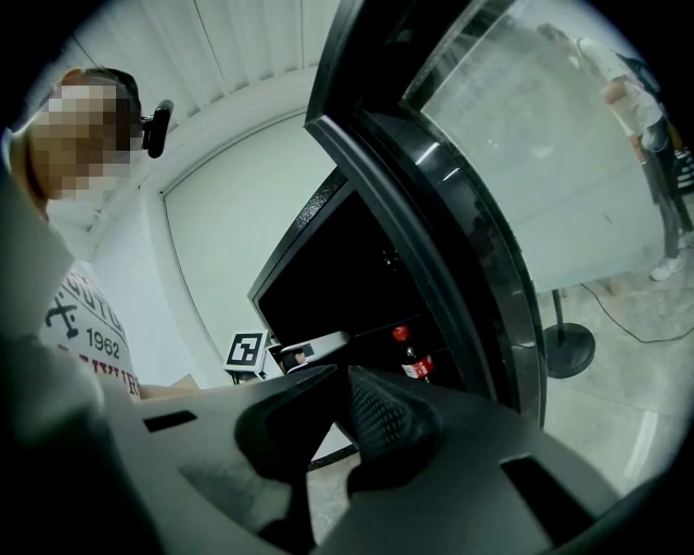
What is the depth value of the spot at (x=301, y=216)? about 180 mm
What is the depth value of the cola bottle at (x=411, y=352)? about 263 mm
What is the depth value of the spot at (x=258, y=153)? about 1067 mm
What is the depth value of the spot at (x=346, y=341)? about 236 mm
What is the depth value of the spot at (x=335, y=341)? about 234 mm
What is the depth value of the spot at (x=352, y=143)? about 65 mm
